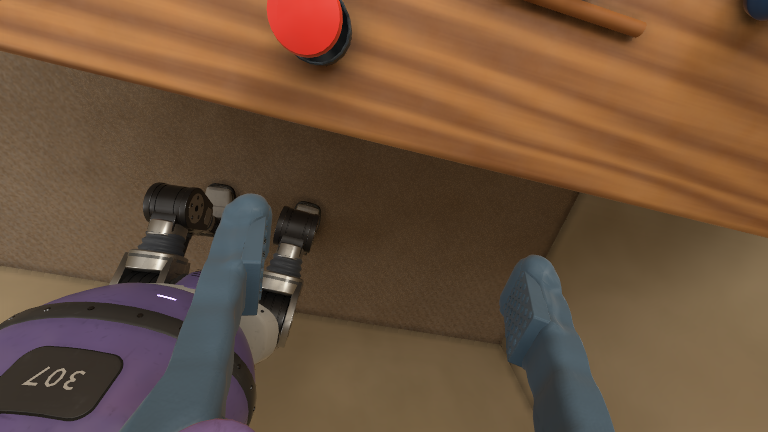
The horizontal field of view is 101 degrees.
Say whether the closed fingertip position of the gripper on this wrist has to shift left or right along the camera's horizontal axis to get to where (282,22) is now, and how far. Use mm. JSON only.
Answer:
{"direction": "left", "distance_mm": 97}

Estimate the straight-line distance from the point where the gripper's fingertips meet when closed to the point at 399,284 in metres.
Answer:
1.364

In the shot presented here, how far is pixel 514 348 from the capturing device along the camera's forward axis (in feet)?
0.349

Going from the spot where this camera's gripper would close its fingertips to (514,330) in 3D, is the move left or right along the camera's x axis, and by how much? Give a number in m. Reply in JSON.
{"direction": "right", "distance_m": 0.042}

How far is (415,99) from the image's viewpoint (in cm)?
42.8

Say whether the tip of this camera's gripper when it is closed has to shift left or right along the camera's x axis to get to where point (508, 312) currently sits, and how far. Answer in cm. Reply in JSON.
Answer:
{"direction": "right", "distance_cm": 4.5}

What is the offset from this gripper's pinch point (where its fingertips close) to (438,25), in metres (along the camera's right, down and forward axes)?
(0.064, -0.254, 0.259)

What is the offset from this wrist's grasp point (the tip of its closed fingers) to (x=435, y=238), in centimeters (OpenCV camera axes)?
(22.0, 8.2, 123.9)

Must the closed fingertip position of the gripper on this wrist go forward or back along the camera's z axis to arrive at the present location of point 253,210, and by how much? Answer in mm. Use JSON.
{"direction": "back", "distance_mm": 22}

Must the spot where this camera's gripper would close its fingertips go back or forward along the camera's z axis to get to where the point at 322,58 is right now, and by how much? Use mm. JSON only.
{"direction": "forward", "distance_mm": 264}

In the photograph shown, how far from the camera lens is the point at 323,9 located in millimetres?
286

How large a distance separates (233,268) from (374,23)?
394 mm

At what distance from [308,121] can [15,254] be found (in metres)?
1.690

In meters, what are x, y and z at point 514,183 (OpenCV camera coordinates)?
(0.533, -0.133, 1.288)

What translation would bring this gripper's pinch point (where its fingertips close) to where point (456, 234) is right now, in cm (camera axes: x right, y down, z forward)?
(31.1, 6.5, 123.7)

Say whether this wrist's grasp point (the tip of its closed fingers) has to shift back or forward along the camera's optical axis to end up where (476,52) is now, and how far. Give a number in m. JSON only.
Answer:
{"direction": "forward", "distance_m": 0.274}

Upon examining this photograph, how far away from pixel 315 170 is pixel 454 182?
21.81 inches

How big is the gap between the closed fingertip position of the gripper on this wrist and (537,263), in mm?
58

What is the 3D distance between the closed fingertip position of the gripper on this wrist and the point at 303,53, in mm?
253

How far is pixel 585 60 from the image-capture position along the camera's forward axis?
41.9 cm
